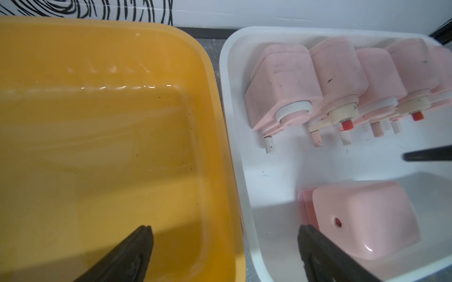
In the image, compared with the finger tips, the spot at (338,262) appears lower.
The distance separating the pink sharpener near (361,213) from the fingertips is 11.9 centimetres.
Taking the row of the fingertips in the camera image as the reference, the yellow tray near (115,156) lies above it.
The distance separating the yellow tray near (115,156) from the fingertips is 15.1 centimetres.
